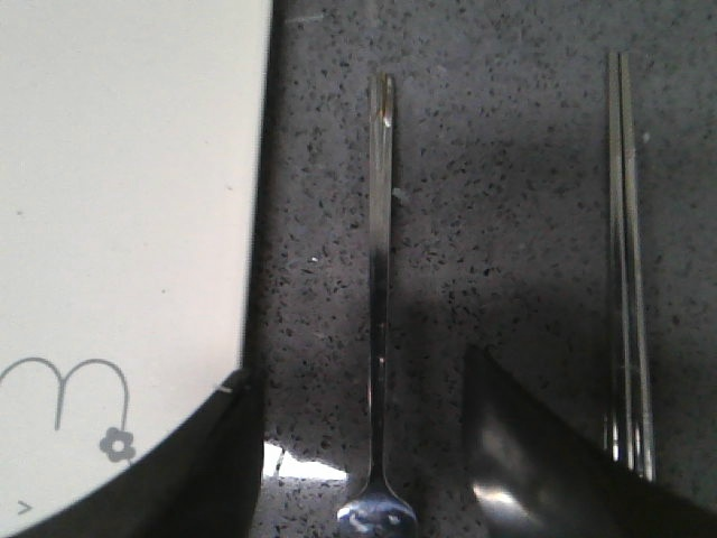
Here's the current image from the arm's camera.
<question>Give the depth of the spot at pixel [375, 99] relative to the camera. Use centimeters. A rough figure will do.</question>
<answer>20 centimeters</answer>
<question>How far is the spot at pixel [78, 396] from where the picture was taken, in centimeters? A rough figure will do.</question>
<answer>18 centimeters</answer>
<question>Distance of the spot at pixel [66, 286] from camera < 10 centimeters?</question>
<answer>no</answer>
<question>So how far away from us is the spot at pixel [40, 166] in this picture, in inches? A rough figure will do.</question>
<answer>8 inches</answer>
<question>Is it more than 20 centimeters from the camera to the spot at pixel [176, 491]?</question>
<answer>no</answer>
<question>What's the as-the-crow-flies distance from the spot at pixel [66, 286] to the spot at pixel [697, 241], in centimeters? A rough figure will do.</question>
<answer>21 centimeters</answer>
